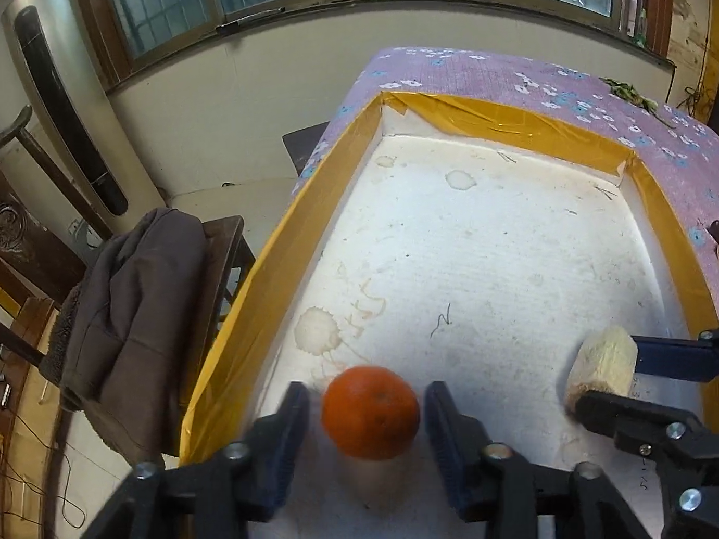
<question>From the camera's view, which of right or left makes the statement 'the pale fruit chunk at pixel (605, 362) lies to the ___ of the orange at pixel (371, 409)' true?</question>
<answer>right</answer>
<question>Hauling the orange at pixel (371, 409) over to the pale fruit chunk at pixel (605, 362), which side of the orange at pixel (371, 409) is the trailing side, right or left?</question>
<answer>left</answer>
